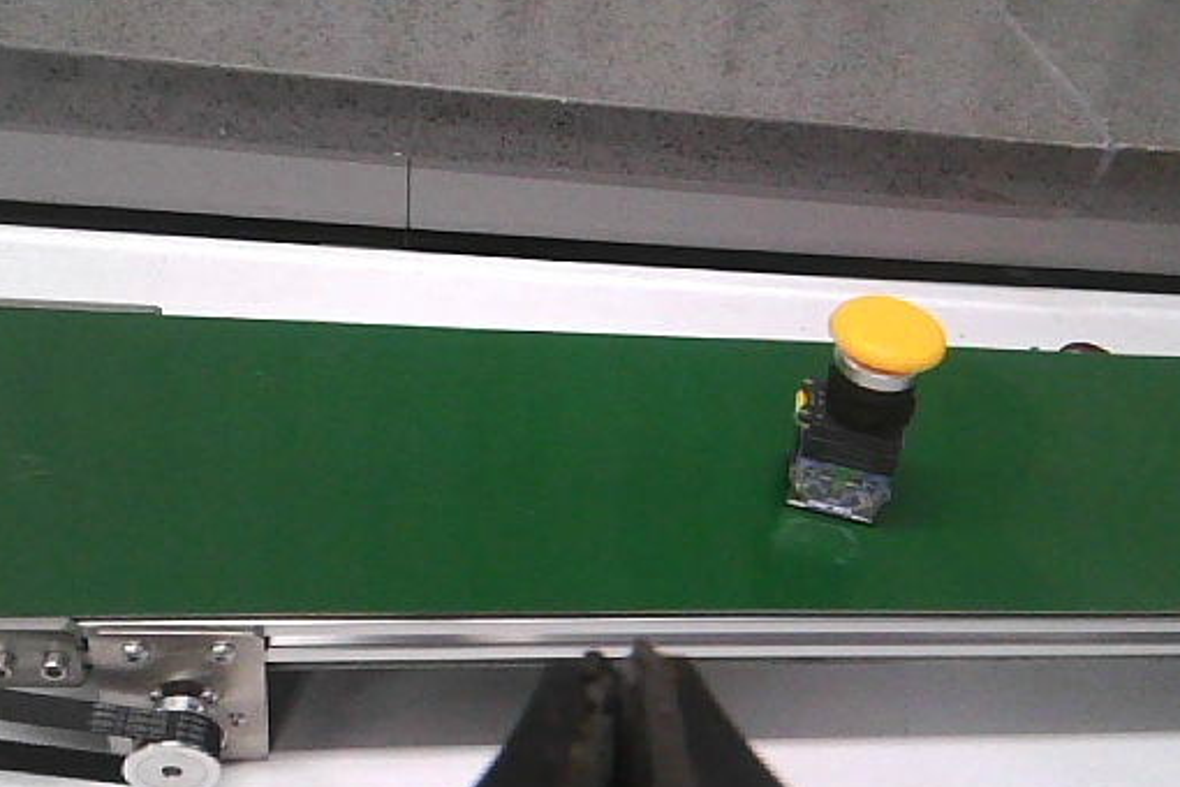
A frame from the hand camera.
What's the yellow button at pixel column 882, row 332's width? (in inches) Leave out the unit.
1.5
